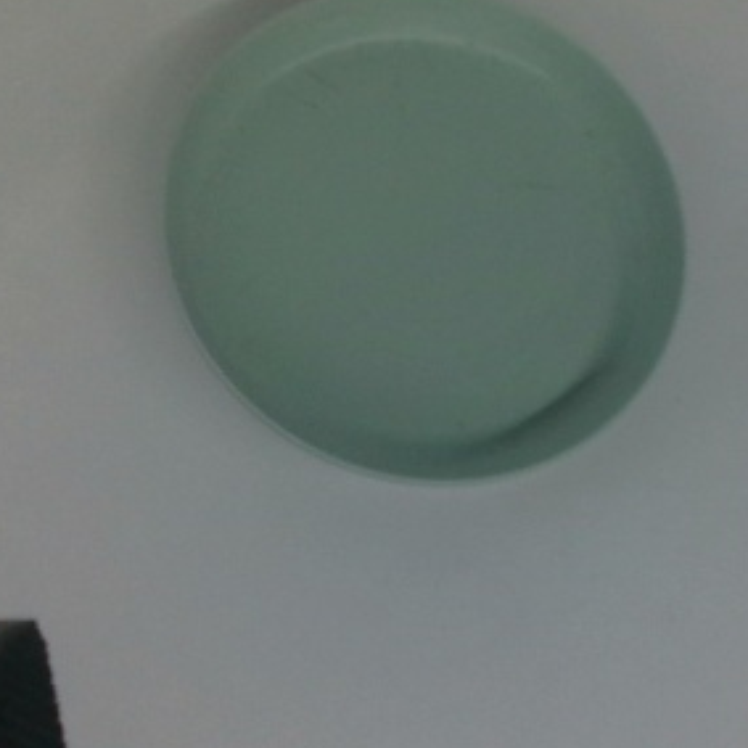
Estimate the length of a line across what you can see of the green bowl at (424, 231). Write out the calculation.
Real size ~ 18.9 cm
Opposite edges: (167, 232), (680, 232)
Size in the image = 680 - 167 = 513 px
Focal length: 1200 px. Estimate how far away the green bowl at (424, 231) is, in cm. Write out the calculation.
Depth = focal length * real size / size in the image = 1200 * 18.9 / 513 = 44.2 cm
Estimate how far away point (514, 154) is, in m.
0.46
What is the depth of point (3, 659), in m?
0.11
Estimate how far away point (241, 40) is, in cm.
43.6
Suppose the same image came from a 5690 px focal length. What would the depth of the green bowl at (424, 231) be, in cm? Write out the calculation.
Depth = focal length * real size / size in the image = 5690 * 18.9 / 513 = 209.6 cm
